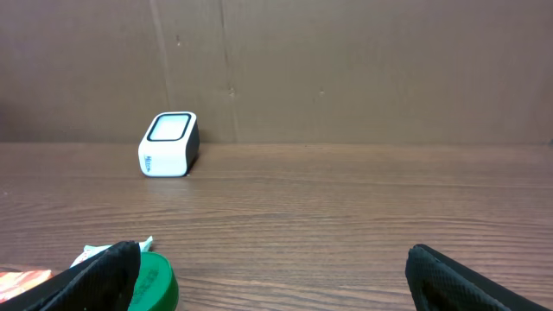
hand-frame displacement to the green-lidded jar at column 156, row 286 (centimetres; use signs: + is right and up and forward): -8.7, -10.3, 7.5
